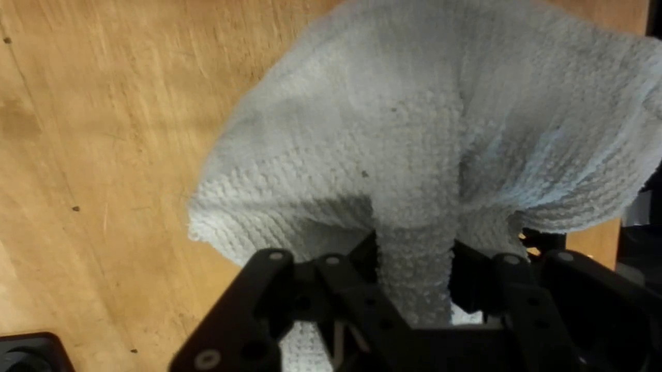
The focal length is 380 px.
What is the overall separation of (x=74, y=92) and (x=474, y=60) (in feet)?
0.94

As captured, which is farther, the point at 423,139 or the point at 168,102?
the point at 168,102

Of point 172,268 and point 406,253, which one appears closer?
point 406,253

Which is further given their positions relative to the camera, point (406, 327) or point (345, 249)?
point (345, 249)

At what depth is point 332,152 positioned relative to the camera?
0.504ft

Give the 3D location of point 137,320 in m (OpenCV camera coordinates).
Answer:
(-0.184, 0.125, 0.359)

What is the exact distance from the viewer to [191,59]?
0.905ft

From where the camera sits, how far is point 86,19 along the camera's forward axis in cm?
26.8

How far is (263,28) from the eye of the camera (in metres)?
0.27

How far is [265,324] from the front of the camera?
0.320ft

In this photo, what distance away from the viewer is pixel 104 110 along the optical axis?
29.0cm

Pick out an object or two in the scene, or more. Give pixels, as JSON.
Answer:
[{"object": "towel", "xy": [414, 119]}]

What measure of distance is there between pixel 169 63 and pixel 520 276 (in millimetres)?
268

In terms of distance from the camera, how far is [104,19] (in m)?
0.27

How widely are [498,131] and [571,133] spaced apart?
1.09 inches

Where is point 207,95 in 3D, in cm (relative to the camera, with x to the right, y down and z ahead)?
(-9.4, -6.9, 28.5)

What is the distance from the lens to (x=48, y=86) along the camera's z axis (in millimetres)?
285

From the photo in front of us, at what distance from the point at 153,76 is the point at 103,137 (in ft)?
0.22
